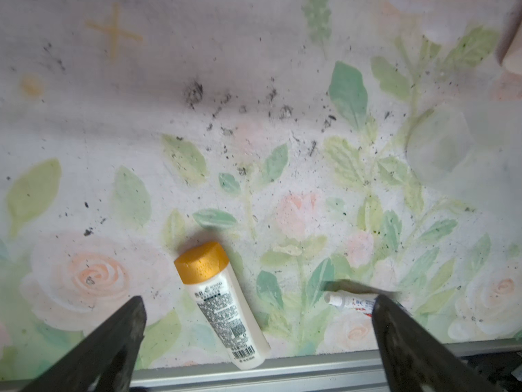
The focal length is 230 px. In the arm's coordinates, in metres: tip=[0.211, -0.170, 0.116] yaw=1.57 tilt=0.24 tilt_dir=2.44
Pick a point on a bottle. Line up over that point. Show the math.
Bottle: at (203, 266)
Where the gripper would land: (242, 205)
Gap right in the picture ≈ -0.033 m
Gap up in the picture ≈ -0.036 m
Picture right, in the arm's axes = (cos(yaw), sin(yaw)) = (cos(1.57), sin(1.57)) = (0.001, 1.000)
Picture up, in the arm's axes = (-sin(yaw), cos(yaw)) = (-1.000, 0.001)
Move = gap right * picture right + gap up * picture up = -0.033 * (0.001, 1.000) + (-0.036) * (-1.000, 0.001) = (0.036, -0.033) m
New position = tip + move = (0.211, -0.170) + (0.036, -0.033) = (0.247, -0.203) m
Length of the move = sqrt(0.036^2 + (-0.033)^2) = 0.049 m
Lined up to begin with (within 0.02 m)? 0.049 >= 0.02, so no
